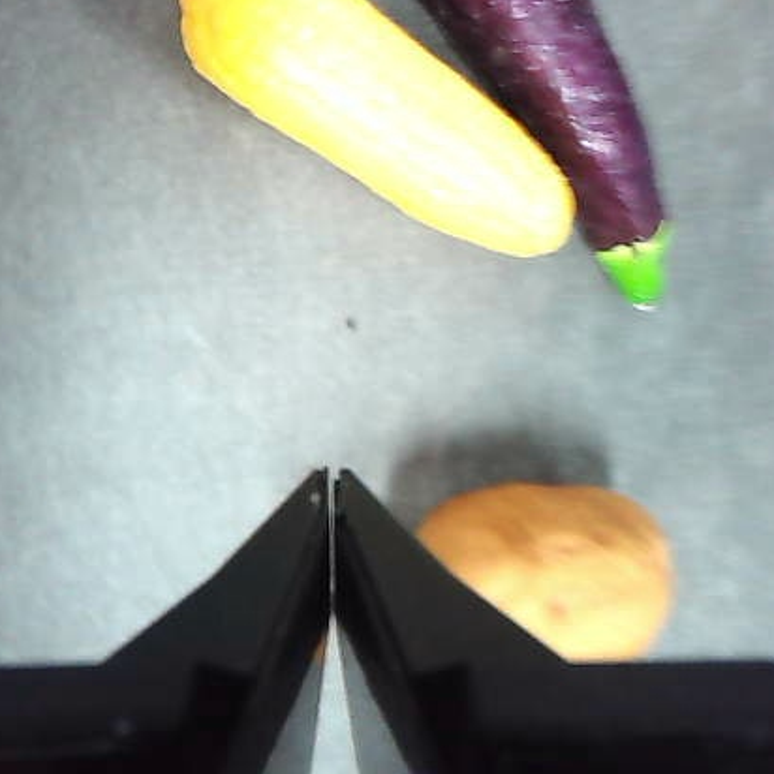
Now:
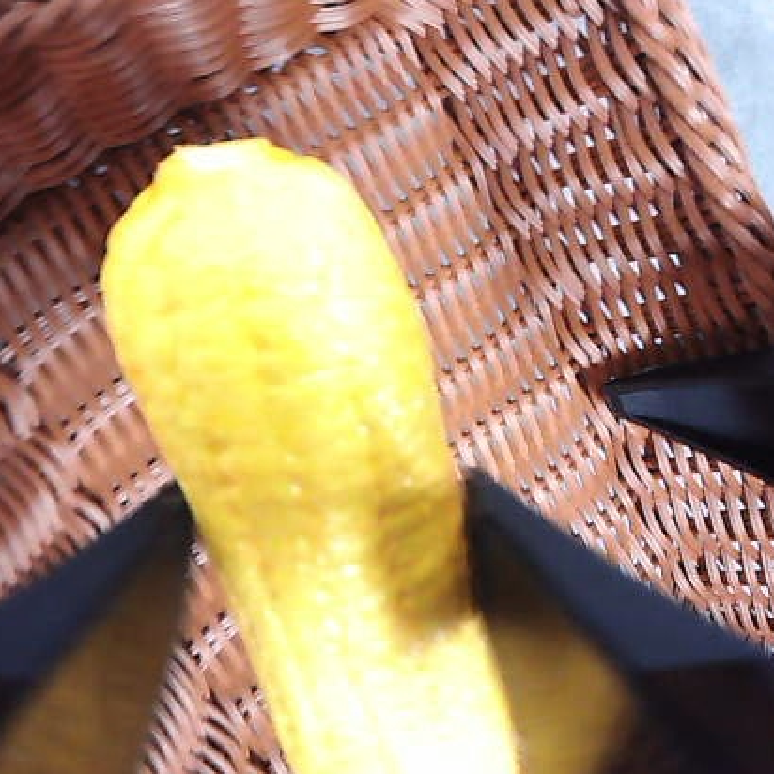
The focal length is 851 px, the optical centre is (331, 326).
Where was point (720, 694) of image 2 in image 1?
on the gripper
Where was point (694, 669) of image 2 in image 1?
on the gripper
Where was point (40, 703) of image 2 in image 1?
on the gripper
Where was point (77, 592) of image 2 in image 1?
on the gripper
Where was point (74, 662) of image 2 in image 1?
on the gripper
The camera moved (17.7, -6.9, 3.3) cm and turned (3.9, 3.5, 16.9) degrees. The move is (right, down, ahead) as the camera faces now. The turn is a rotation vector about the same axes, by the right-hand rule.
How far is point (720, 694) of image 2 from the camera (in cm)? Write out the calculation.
In image 1: it moves with the camera, so can't triangulate
Estimated depth ~ 9.1 cm
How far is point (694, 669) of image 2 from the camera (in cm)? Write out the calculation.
In image 1: it moves with the camera, so can't triangulate
Estimated depth ~ 9.5 cm
